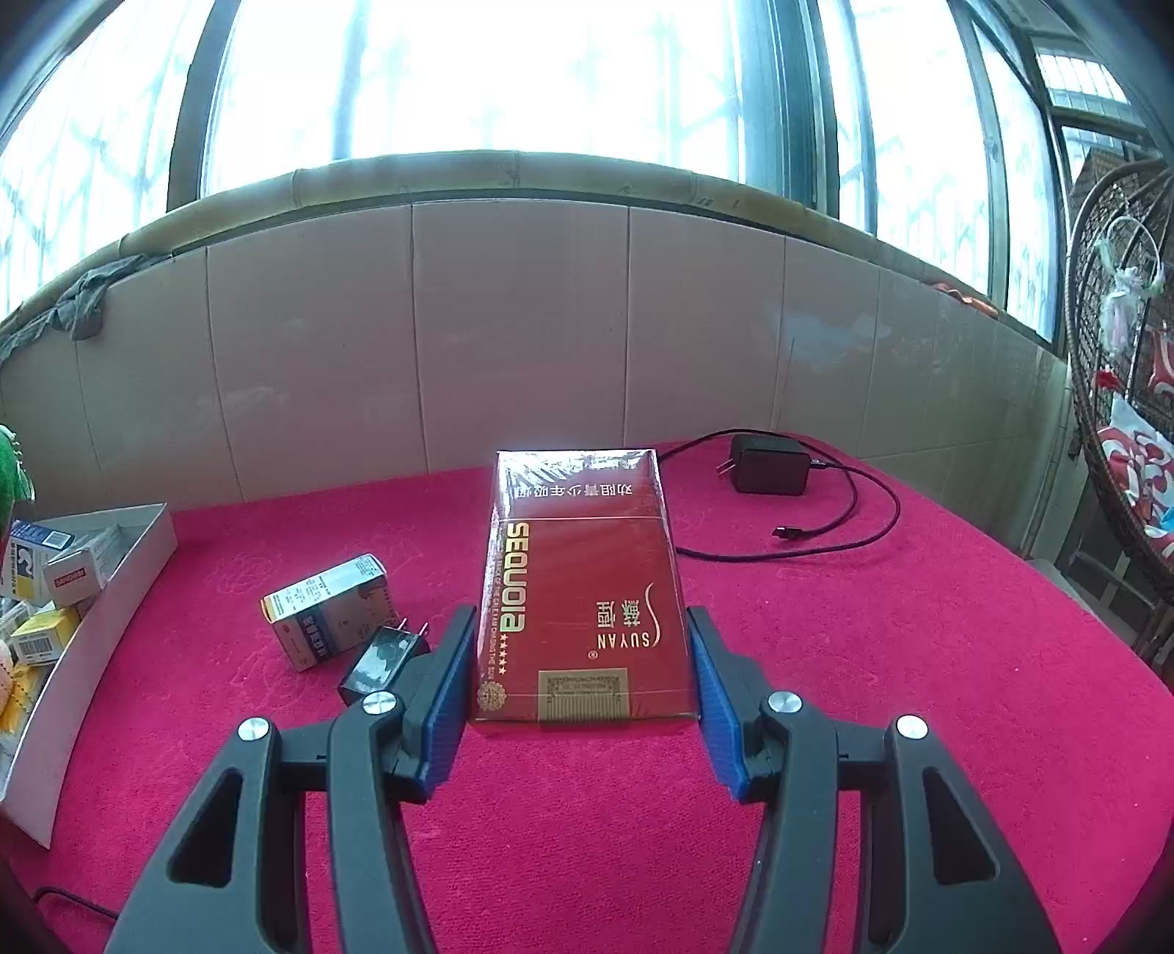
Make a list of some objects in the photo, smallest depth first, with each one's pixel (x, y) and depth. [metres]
black power adapter: [389, 649], 0.189 m
white cardboard box: [315, 618], 0.191 m
black power adapter: [757, 464], 0.361 m

